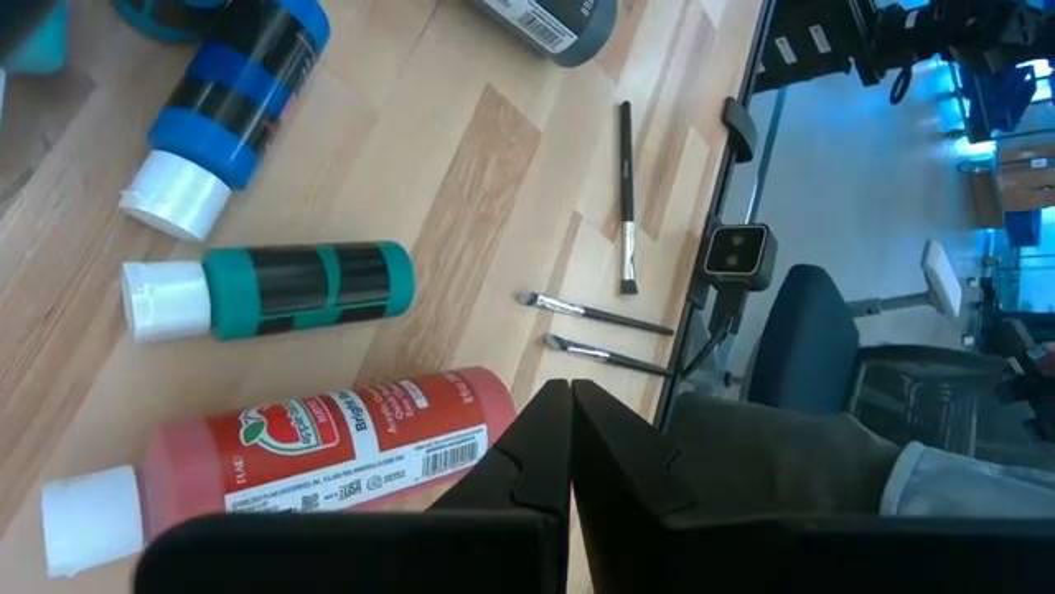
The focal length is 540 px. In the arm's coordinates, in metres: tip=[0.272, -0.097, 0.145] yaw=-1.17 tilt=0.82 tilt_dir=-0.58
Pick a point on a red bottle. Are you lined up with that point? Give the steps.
Red bottle: at (338, 451)
Going straight down, the gripper lands at: (307, 367)
Error right in the picture ≈ -0.004 m
Error up in the picture ≈ -0.028 m
Picture right, in the arm's axes = (cos(yaw), sin(yaw)) = (cos(-1.17), sin(-1.17)) = (0.390, -0.921)
Picture up, in the arm's axes = (-sin(yaw), cos(yaw)) = (0.921, 0.390)
Move = error right * picture right + error up * picture up = -0.004 * (0.390, -0.921) + (-0.028) * (0.921, 0.390) = (-0.027, -0.007) m
Target = tip + move = (0.272, -0.097) + (-0.027, -0.007) = (0.245, -0.104) m
Distance to move = sqrt((-0.027)^2 + (-0.007)^2) = 0.028 m
Lined up (within 0.02 m)? 0.028 >= 0.02, so no
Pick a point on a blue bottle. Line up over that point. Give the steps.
Blue bottle: at (251, 66)
Going straight down, the gripper lands at: (307, 367)
Error right in the picture ≈ -0.036 m
Error up in the picture ≈ 0.107 m
Picture right, in the arm's axes = (cos(yaw), sin(yaw)) = (cos(-1.17), sin(-1.17)) = (0.390, -0.921)
Picture up, in the arm's axes = (-sin(yaw), cos(yaw)) = (0.921, 0.390)
Move = error right * picture right + error up * picture up = -0.036 * (0.390, -0.921) + 0.107 * (0.921, 0.390) = (0.085, 0.075) m
Target = tip + move = (0.272, -0.097) + (0.085, 0.075) = (0.357, -0.022) m
Distance to move = sqrt(0.085^2 + 0.075^2) = 0.113 m
Lined up already (within 0.02 m)? 0.113 >= 0.02, so no
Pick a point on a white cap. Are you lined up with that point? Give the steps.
White cap: at (89, 502)
Going straight down, the gripper lands at: (307, 367)
Error right in the picture ≈ -0.073 m
Error up in the picture ≈ -0.035 m
Picture right, in the arm's axes = (cos(yaw), sin(yaw)) = (cos(-1.17), sin(-1.17)) = (0.390, -0.921)
Picture up, in the arm's axes = (-sin(yaw), cos(yaw)) = (0.921, 0.390)
Move = error right * picture right + error up * picture up = -0.073 * (0.390, -0.921) + (-0.035) * (0.921, 0.390) = (-0.061, 0.054) m
Target = tip + move = (0.272, -0.097) + (-0.061, 0.054) = (0.211, -0.043) m
Distance to move = sqrt((-0.061)^2 + 0.054^2) = 0.081 m
Lined up (within 0.02 m)? 0.081 >= 0.02, so no
